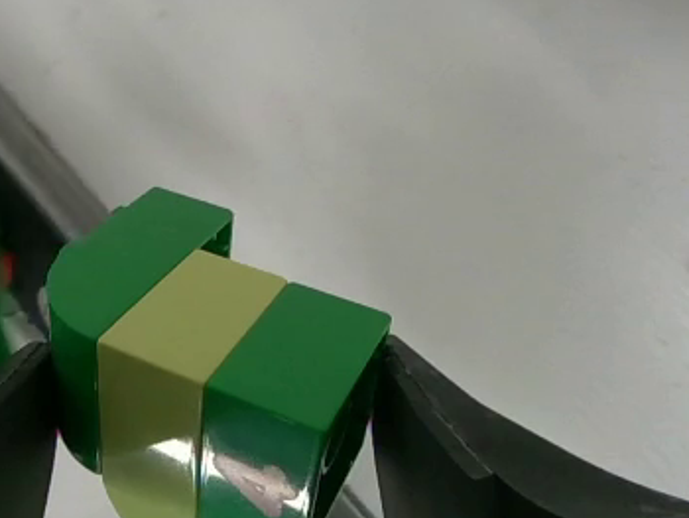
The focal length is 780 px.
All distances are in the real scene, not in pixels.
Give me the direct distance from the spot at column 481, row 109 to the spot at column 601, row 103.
Approximately 3.7 centimeters.
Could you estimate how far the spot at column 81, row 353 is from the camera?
Approximately 11.8 centimeters.
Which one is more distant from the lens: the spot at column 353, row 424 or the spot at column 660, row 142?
The spot at column 660, row 142.
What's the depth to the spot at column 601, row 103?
Approximately 22.5 centimeters.
